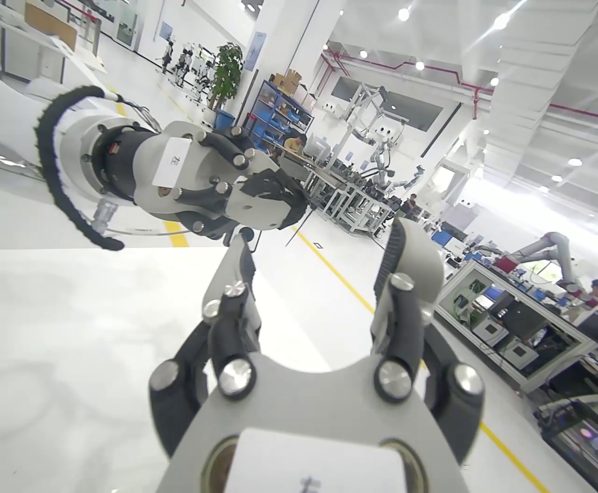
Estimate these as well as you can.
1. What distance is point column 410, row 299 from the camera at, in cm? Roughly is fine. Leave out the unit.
8
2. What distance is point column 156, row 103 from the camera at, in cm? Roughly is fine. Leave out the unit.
357
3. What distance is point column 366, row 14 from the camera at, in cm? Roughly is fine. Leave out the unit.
480
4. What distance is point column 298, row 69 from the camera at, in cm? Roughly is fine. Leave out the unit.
453
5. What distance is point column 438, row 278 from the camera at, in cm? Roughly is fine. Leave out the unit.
8
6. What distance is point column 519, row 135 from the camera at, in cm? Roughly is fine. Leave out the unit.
426
